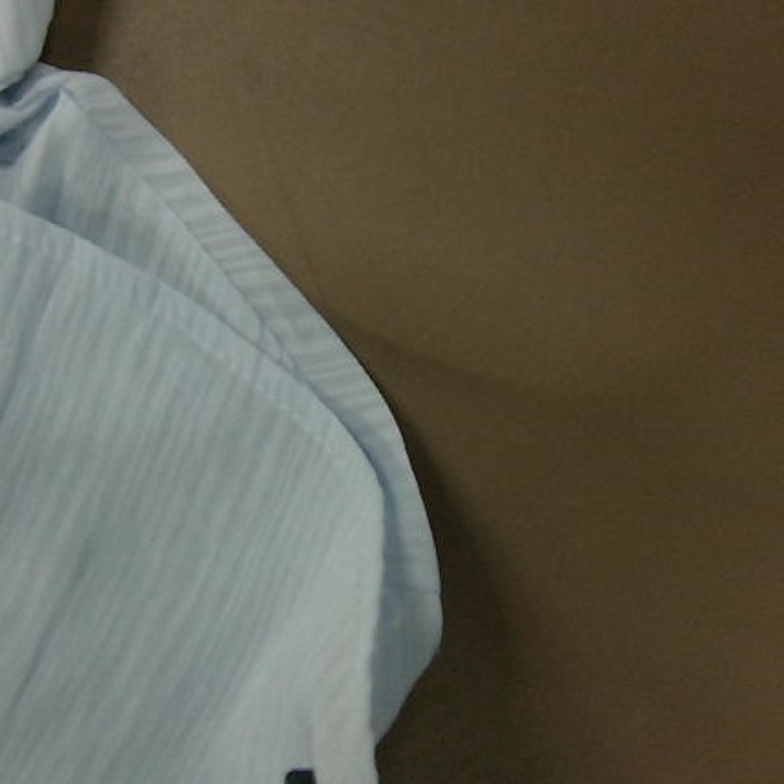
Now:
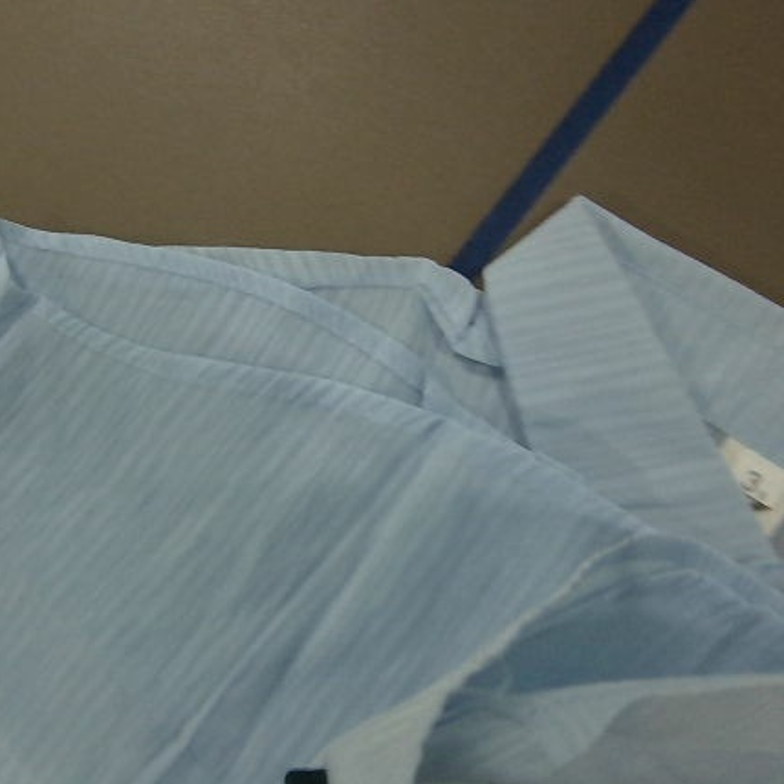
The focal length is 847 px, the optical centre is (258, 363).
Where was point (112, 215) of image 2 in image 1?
out of view
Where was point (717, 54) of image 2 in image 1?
out of view
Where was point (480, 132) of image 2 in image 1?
out of view
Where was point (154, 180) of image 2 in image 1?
out of view
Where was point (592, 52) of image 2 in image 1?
out of view
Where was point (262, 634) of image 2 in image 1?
out of view
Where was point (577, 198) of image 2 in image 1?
out of view
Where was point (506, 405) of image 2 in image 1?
out of view
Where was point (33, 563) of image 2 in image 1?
out of view
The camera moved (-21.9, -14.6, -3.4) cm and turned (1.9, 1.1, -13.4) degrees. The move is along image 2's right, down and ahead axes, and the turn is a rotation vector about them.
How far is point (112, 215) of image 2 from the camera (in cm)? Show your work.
In image 1: out of view, so can't triangulate
Depth by eye ≈ 30.2 cm
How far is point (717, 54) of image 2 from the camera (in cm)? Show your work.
In image 1: out of view, so can't triangulate
Depth by eye ≈ 26.0 cm
